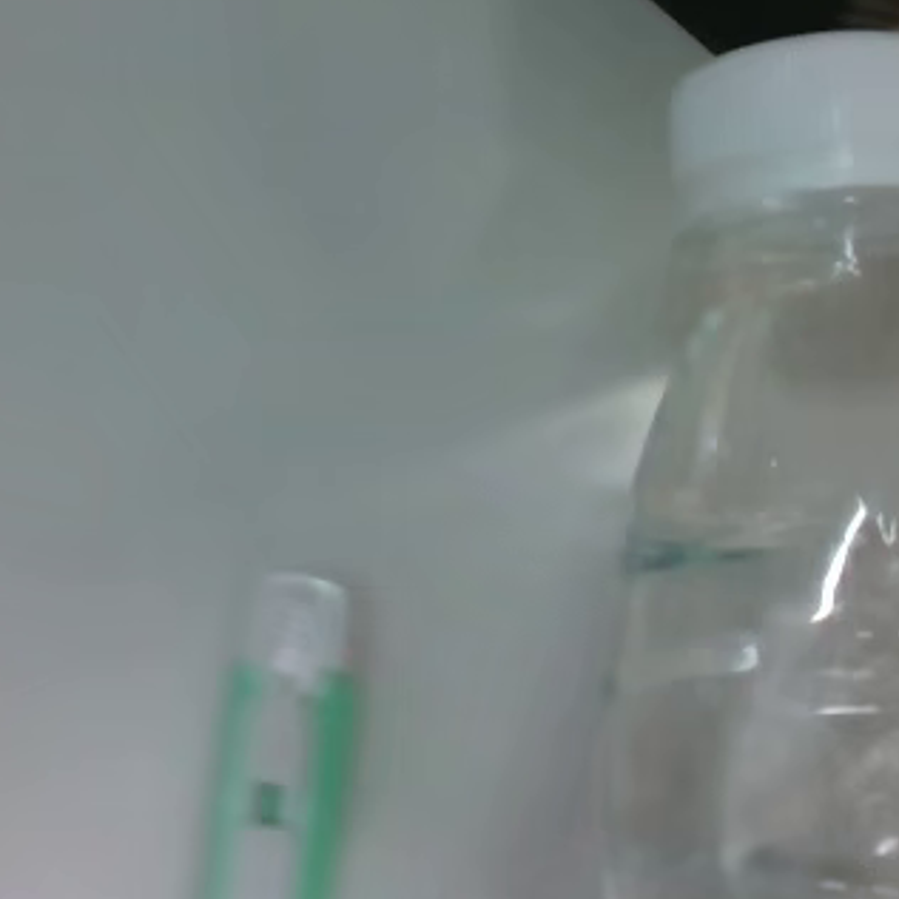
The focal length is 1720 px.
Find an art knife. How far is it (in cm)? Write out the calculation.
Pixel: (280, 755)
Edges: (219, 742), (351, 761)
Span in pixels = √((351 - 219)² + (761 - 742)²) = 133 px
Actual span ≈ 1.7 cm
Depth = focal length × actual span / span in pixels = 1720 × 1.7 / 133 = 22.0 cm
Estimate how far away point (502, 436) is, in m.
0.24
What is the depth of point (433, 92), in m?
0.26
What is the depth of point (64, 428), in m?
0.24
